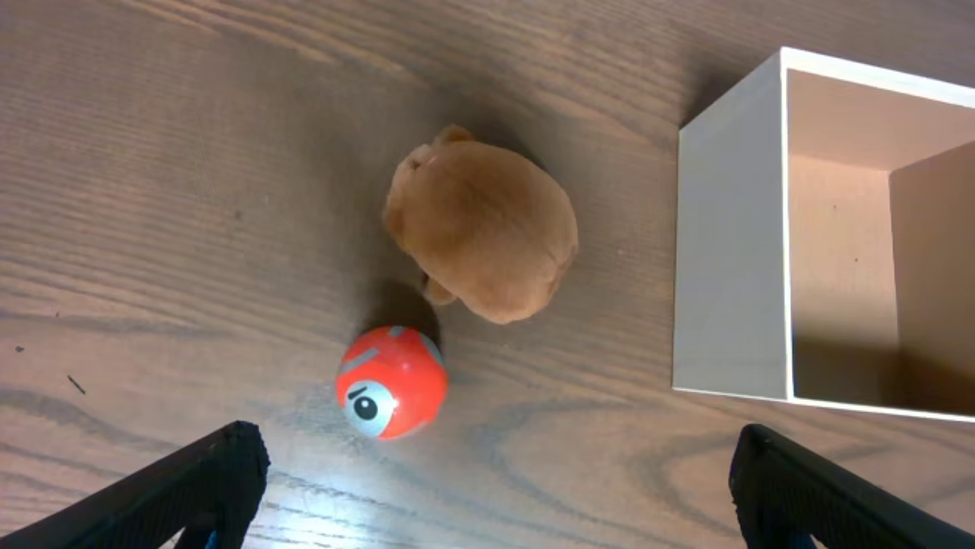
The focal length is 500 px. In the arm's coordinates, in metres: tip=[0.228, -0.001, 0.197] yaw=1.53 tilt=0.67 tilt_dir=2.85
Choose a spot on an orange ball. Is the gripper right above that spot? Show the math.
Orange ball: at (390, 380)
Going straight down, the gripper lands at: (426, 400)
Offset right in the picture ≈ -0.018 m
Offset up in the picture ≈ 0.009 m
Picture right, in the arm's axes = (cos(yaw), sin(yaw)) = (cos(1.53), sin(1.53)) = (0.041, 0.999)
Picture up, in the arm's axes = (-sin(yaw), cos(yaw)) = (-0.999, 0.041)
Move = offset right × picture right + offset up × picture up = -0.018 × (0.041, 0.999) + 0.009 × (-0.999, 0.041) = (-0.010, -0.018) m
New position = tip + move = (0.228, -0.001) + (-0.010, -0.018) = (0.218, -0.019) m
Length of the move = √((-0.010)² + (-0.018)²) = 0.021 m
Lined up (within 0.02 m)? 0.021 ≥ 0.02, so no
